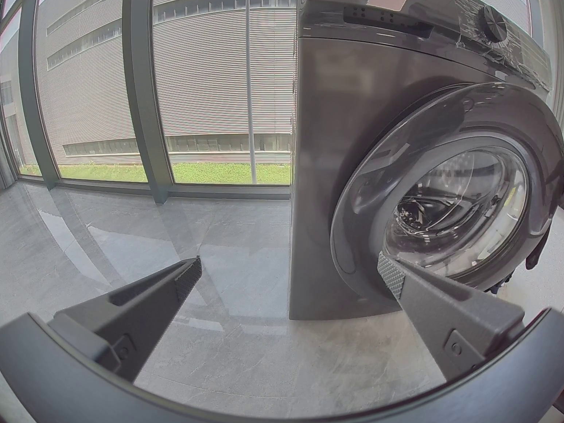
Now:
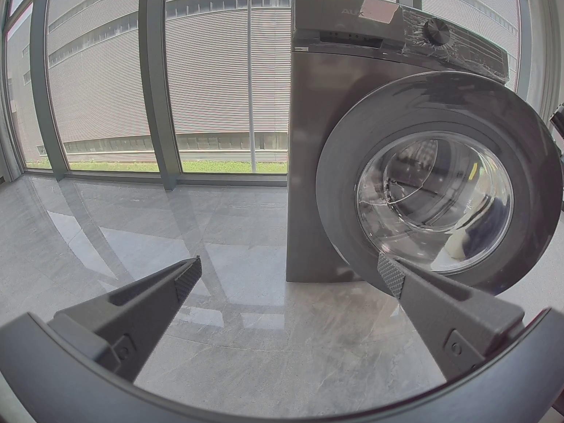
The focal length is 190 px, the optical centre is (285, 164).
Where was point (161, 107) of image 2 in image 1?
[149, 112]
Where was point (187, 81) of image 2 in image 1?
[182, 83]
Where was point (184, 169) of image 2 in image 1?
[177, 179]
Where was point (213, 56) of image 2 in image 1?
[205, 55]
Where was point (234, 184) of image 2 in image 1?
[231, 197]
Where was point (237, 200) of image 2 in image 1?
[234, 215]
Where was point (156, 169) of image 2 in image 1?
[146, 179]
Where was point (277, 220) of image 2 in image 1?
[278, 240]
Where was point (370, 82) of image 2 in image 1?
[414, 89]
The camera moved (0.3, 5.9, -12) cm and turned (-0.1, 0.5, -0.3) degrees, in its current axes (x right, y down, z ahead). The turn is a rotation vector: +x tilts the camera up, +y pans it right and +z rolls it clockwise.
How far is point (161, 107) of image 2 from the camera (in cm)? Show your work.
Same point in image 1: (149, 112)
Lens distortion: too large to triangulate
Depth by eye ≈ 99.4 cm
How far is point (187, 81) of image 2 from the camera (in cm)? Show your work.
Same point in image 1: (182, 83)
Lens distortion: too large to triangulate
Depth by eye ≈ 101.7 cm
